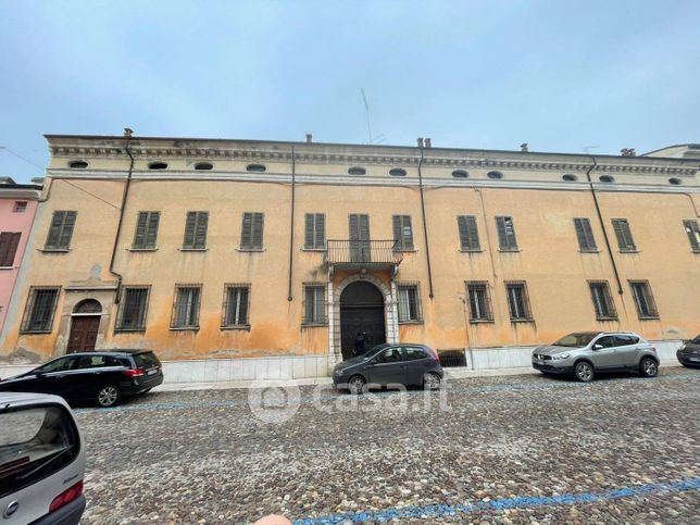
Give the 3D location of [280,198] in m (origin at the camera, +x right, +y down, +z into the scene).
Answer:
(-3.44, -3.20, 14.64)

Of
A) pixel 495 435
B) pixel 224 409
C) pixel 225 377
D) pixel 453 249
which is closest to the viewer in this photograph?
pixel 495 435

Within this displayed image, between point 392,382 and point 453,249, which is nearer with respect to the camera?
point 392,382

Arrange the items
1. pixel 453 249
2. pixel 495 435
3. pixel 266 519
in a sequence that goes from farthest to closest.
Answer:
pixel 453 249 → pixel 495 435 → pixel 266 519

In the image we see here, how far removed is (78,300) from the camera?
12438mm

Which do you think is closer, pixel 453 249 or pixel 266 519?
pixel 266 519

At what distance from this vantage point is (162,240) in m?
13.6

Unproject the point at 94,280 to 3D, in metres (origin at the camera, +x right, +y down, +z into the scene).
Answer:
(-11.11, 0.80, 12.73)

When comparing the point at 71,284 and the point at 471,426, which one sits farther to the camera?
the point at 71,284

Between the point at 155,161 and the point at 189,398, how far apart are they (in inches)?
452

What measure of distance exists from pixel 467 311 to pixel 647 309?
9.85 metres

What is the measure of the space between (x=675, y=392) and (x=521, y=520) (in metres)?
9.04

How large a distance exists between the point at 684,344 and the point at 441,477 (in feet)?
60.2

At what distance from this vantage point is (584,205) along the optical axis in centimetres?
1639

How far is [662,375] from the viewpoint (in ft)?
36.1

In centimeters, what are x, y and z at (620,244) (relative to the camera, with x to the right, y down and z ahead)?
(1477, -101, 1605)

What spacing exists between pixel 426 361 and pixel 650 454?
562 cm

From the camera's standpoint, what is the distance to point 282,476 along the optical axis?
14.0ft

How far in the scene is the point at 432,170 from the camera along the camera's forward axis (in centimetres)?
1586

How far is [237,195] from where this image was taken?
569 inches

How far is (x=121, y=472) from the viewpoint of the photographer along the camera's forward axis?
456 cm

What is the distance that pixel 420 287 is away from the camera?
1405 centimetres

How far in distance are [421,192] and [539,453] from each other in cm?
1259
